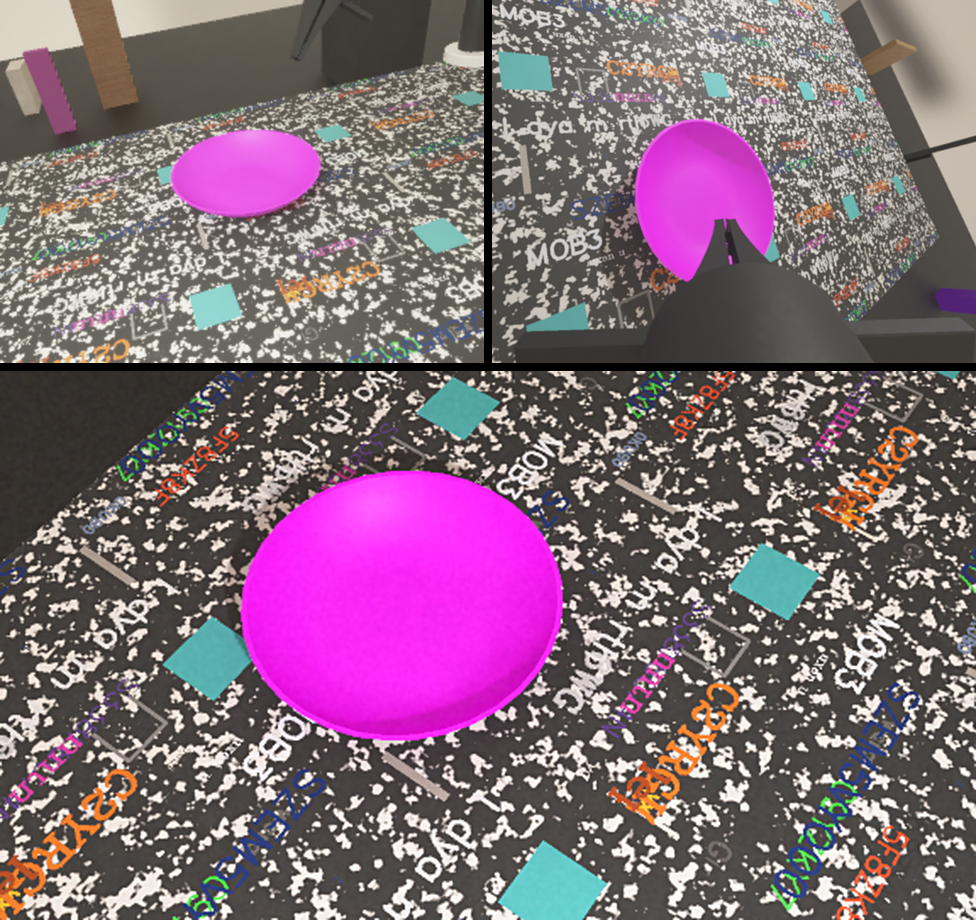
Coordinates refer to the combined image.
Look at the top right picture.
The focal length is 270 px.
Along where the gripper points, the separation between its tips and the bowl at (x=700, y=192) is 16.4 centimeters.
The bowl at (x=700, y=192) lies to the gripper's left.
